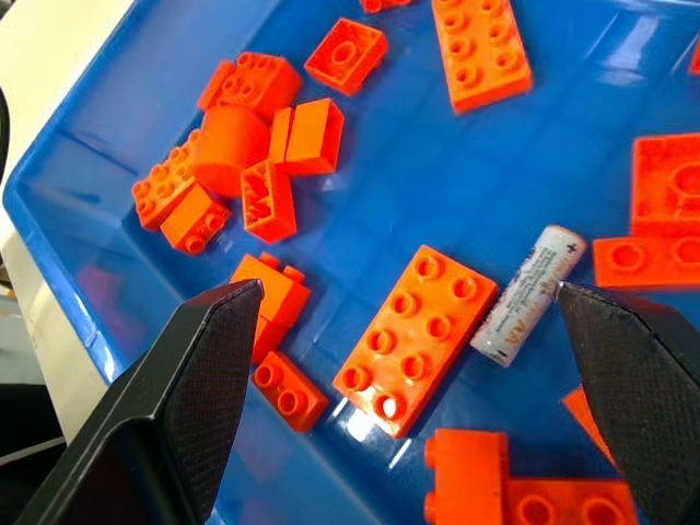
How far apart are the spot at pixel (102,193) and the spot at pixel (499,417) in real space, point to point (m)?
0.231 m
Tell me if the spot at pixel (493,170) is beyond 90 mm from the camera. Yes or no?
yes
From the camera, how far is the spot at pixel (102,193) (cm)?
24.0 cm
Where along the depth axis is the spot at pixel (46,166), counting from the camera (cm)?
22.2 cm
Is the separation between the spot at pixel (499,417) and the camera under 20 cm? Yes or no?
yes
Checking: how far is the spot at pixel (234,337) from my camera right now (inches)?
3.3 in
